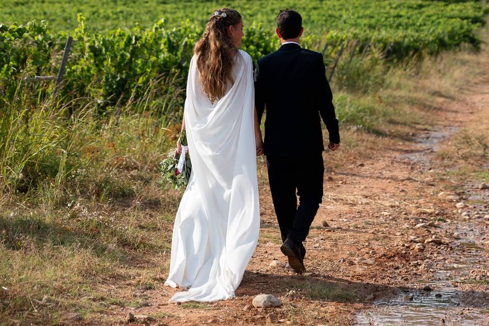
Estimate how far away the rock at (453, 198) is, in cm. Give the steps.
Edges: (445, 198), (459, 198)
Actual size ~ 16.5 cm
Size in the image = 459 - 445 = 14 px
Focal length ~ 1340 px
Distance from the camera = focal length * actual size / size in the image = 1340 * 16.5 / 14 = 1579.3 cm
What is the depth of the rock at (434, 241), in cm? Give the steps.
Edges: (424, 240), (443, 242)
Actual size ~ 16.0 cm
Size in the image = sqrt((443 - 424)**2 + (242 - 240)**2) = 19 px
Distance from the camera = focal length * actual size / size in the image = 1340 * 16.0 / 19 = 1128.4 cm
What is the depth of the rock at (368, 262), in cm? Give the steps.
Edges: (360, 262), (374, 262)
Actual size ~ 10.8 cm
Size in the image = 374 - 360 = 14 px
Distance from the camera = focal length * actual size / size in the image = 1340 * 10.8 / 14 = 1033.7 cm
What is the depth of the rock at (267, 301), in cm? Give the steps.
Edges: (251, 302), (282, 302)
Actual size ~ 18.8 cm
Size in the image = 282 - 251 = 31 px
Distance from the camera = focal length * actual size / size in the image = 1340 * 18.8 / 31 = 812.6 cm
